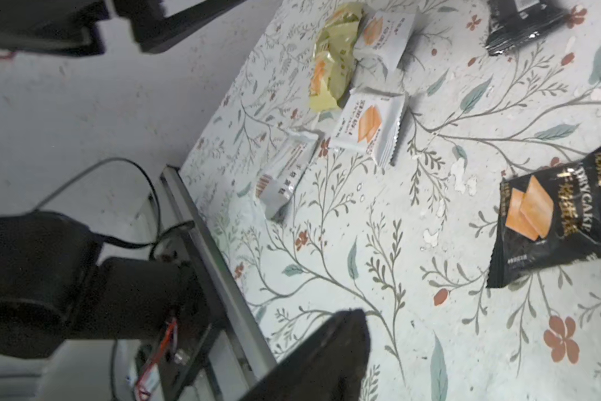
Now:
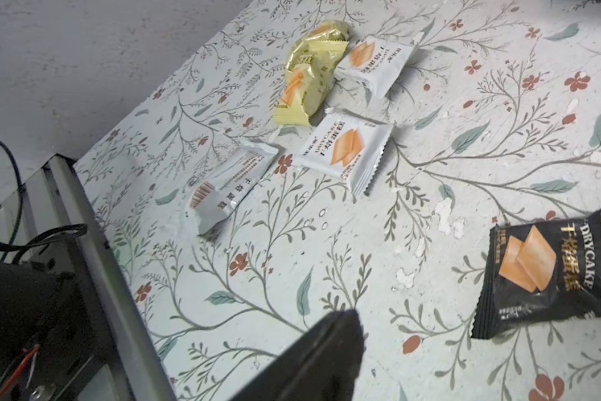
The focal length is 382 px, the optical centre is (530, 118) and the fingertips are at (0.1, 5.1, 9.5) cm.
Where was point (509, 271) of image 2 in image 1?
[514, 223]
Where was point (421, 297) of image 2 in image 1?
[445, 253]
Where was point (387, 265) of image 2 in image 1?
[415, 228]
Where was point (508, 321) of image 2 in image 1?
[518, 269]
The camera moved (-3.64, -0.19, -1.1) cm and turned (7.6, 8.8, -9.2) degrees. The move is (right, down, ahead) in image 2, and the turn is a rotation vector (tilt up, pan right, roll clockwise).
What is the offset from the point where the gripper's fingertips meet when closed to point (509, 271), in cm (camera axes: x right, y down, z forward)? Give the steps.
Same point in image 1: (514, 223)
Lens distortion: small
With the camera's turn undone = (514, 223) rotated by (-7.6, -8.8, 9.2) degrees = (430, 274)
Shift in x = 430 - 509 = -79 px
Pixels from centre = 430 - 530 = -100 px
Depth = (focal length * move right - pixels from centre * move ahead) / shift = (382 * (-3.64) - (-100) * (-1.1)) / (-79) = (-1390.48 - 110) / (-79) = -1500.48 / (-79) = 19.0 cm
Right of the camera: about -1.1 cm
Down from the camera: about 7.1 cm
Offset = (right, down, depth) - fingertips = (-1.1, 7.1, 19.0) - (0.1, 5.1, 9.5) = (-1.2, 2.0, 9.5) cm
Between the fingers? no
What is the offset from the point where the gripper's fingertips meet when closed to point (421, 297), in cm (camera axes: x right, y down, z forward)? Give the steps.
Same point in image 1: (445, 253)
Lens distortion: small
With the camera's turn undone = (445, 253) rotated by (-7.6, -8.8, 9.2) degrees = (346, 300)
Shift in x = 346 - 421 = -75 px
Pixels from centre = 346 - 530 = -184 px
Depth = (focal length * move right - pixels from centre * move ahead) / shift = (382 * (-3.64) - (-184) * (-1.1)) / (-75) = (-1390.48 - 202.4) / (-75) = -1592.88 / (-75) = 21.2 cm
Right of the camera: about -6.1 cm
Down from the camera: about 9.2 cm
Offset = (right, down, depth) - fingertips = (-6.1, 9.2, 21.2) - (0.1, 5.1, 9.5) = (-6.2, 4.1, 11.7) cm
Between the fingers? no
